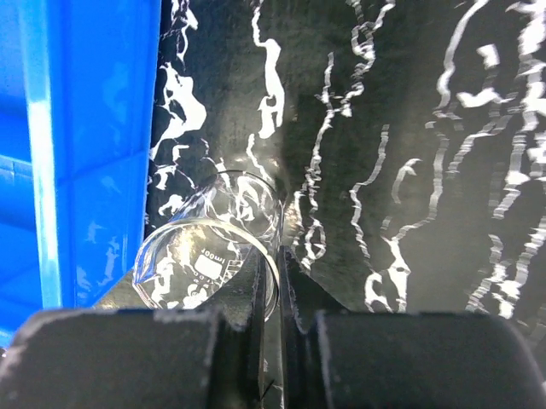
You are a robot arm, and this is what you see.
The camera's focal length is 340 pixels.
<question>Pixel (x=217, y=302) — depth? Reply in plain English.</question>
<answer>8.4 cm, roughly.</answer>
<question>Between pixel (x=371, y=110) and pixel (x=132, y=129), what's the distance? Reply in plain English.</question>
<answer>About 13.1 cm apart.</answer>
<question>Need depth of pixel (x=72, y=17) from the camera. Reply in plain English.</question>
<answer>Around 11.9 cm.</answer>
